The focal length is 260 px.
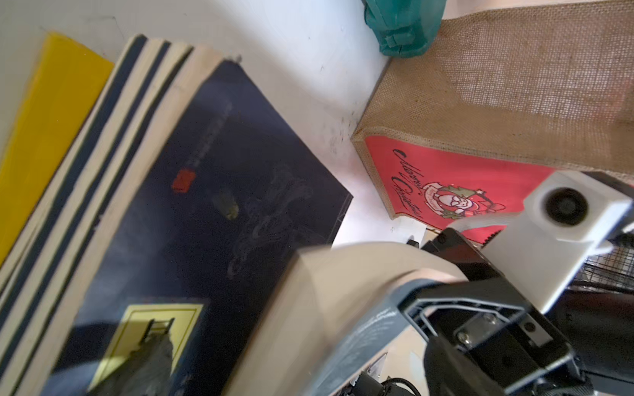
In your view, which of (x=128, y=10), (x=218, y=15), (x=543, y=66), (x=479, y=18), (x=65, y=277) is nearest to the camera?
(x=65, y=277)

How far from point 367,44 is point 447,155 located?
143 mm

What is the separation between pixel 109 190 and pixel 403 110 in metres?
0.304

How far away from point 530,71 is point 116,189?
354 mm

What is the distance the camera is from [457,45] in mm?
305

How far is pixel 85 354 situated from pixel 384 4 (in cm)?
29.1

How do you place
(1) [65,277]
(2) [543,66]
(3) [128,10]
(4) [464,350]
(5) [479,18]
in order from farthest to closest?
(5) [479,18], (2) [543,66], (4) [464,350], (3) [128,10], (1) [65,277]

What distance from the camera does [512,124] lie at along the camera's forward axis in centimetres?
26.9

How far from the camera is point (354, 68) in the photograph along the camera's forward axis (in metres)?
0.283

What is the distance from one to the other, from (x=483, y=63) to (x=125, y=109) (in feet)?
1.112

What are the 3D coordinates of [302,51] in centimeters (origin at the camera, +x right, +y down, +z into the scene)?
(-1.3, -11.3, 21.4)

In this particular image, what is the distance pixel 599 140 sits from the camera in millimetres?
238

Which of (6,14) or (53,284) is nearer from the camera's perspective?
(53,284)

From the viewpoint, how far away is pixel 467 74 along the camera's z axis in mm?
298

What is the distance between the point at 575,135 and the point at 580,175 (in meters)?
0.079

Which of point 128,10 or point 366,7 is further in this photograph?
point 366,7

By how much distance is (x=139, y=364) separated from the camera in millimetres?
72

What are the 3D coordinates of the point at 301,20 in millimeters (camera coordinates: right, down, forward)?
(-13, -132, 205)

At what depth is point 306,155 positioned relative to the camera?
102mm

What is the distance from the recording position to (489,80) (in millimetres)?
289

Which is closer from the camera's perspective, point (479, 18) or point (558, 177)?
point (558, 177)

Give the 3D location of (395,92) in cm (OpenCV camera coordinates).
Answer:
(9.3, -11.9, 32.0)

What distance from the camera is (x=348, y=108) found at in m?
0.293
